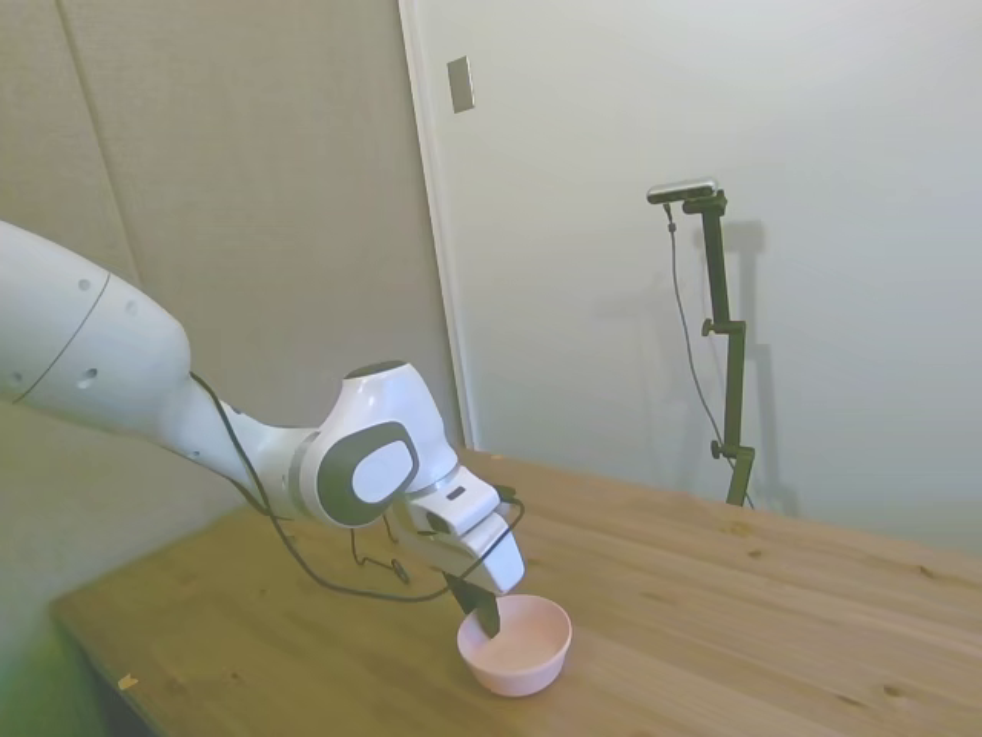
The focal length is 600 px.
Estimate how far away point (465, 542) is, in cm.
59.8
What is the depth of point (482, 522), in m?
0.610
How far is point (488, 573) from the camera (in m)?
0.601
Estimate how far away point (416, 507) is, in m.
0.619
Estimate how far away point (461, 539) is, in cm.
60.1
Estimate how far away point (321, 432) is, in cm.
56.9
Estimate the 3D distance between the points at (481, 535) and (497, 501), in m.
0.039
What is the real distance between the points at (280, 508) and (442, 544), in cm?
18.0
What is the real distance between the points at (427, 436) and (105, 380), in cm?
29.4
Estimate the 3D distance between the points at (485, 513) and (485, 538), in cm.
2.4
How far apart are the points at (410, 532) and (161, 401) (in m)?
0.354
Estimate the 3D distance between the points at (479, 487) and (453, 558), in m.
0.093
